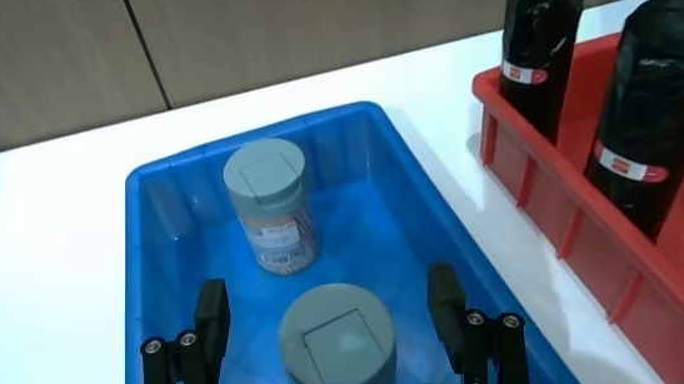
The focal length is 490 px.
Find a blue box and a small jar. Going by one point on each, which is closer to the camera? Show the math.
Blue box: pixel (387, 223), depth ≈ 34.9 cm
Small jar: pixel (264, 173), depth ≈ 28.7 cm
Comparison: 28.7 < 34.9
Closer: small jar
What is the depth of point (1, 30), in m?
0.421
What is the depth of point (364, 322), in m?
0.209
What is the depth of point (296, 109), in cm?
48.1
